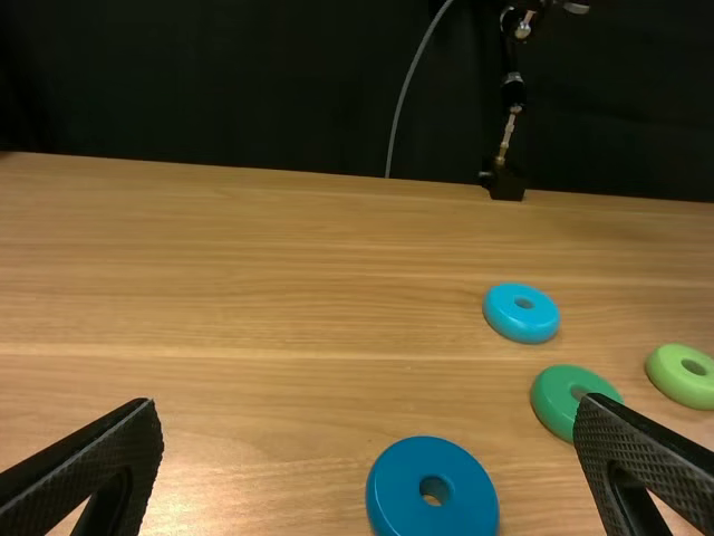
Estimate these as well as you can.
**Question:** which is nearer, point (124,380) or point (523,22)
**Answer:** point (124,380)

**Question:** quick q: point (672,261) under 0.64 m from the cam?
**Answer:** yes

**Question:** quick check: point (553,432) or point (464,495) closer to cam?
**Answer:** point (464,495)

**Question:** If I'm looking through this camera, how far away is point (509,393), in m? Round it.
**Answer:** 0.30 m

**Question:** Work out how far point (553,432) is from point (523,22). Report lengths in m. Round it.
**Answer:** 0.43 m

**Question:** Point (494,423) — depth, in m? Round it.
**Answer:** 0.28 m

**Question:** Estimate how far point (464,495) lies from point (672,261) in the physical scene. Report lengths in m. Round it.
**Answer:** 0.44 m

